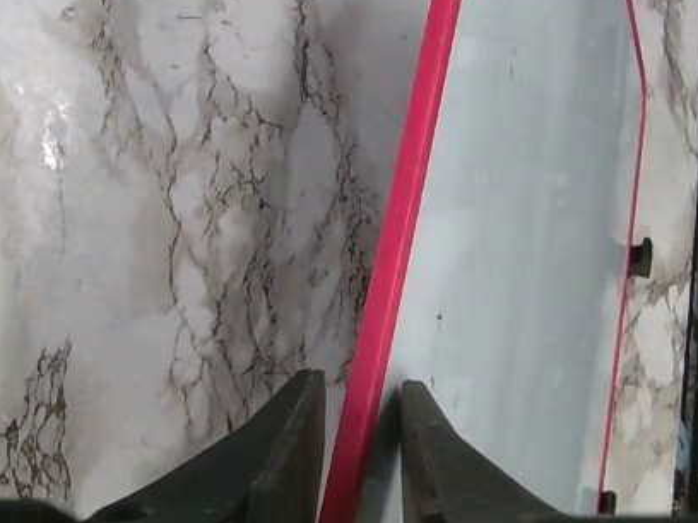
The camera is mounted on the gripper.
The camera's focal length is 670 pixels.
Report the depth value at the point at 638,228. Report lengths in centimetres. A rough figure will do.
Estimated at 45cm.
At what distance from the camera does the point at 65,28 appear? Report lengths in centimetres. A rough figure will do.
It's 30cm away.
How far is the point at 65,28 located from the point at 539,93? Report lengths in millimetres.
Best guess: 201mm.
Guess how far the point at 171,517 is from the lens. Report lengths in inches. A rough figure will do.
Depth: 3in.
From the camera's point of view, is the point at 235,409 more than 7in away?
yes
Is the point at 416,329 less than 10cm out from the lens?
no
